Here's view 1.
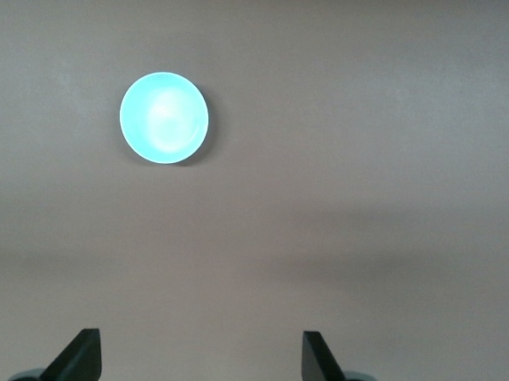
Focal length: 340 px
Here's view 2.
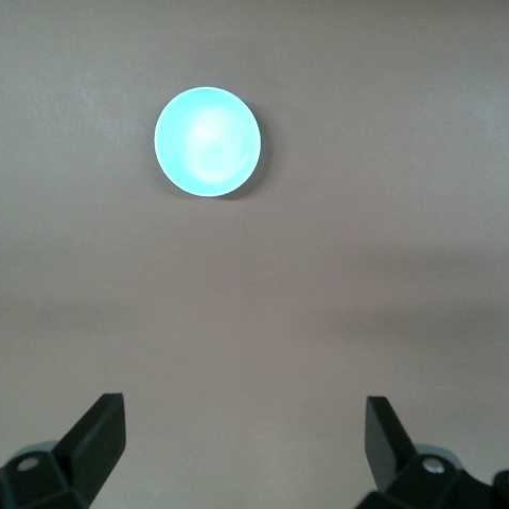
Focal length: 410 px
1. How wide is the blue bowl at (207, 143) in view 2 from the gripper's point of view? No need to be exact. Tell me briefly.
12 cm or so.
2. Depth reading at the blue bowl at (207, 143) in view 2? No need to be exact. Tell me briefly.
About 50 cm from the camera.
